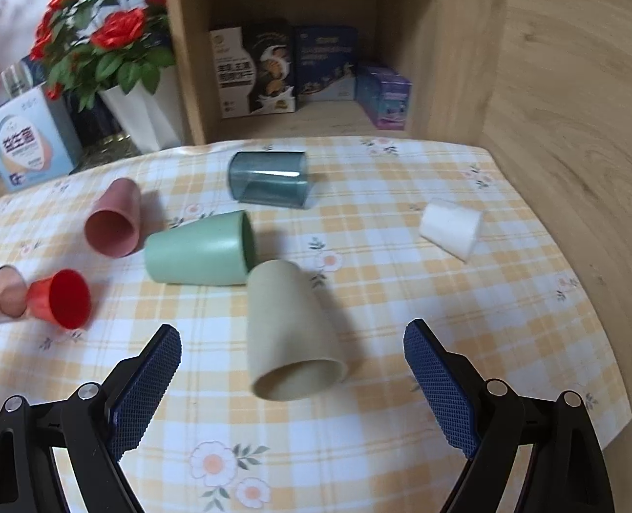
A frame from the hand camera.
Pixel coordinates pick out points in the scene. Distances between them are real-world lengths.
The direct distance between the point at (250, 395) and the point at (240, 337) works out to 5.7 centimeters.
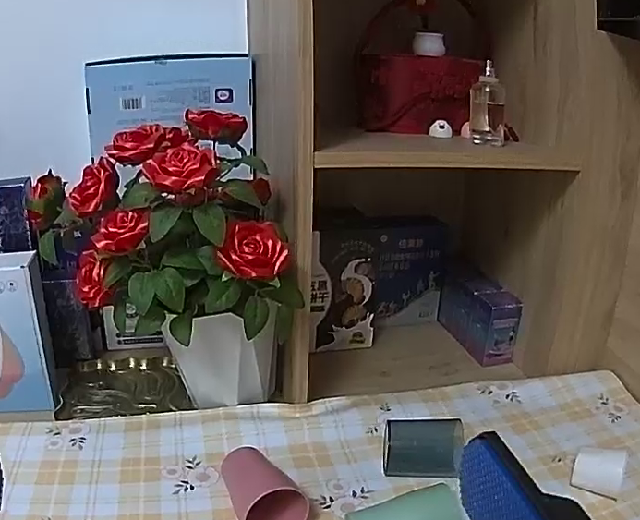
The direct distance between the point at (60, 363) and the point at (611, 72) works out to 99.6 centimeters.
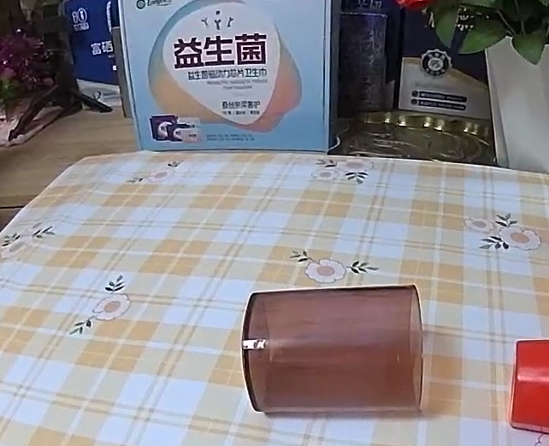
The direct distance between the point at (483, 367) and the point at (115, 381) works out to 24.0 centimeters.
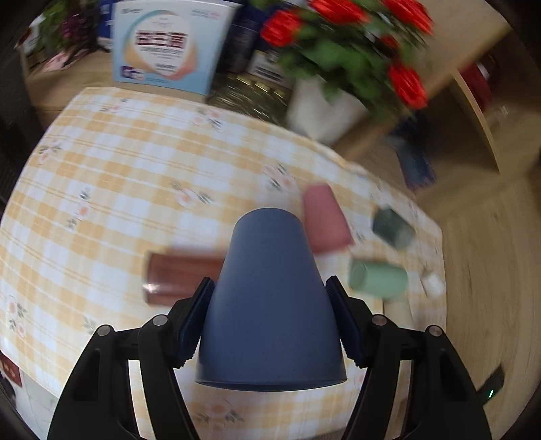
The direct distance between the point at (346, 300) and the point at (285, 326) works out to 3.3 centimeters.
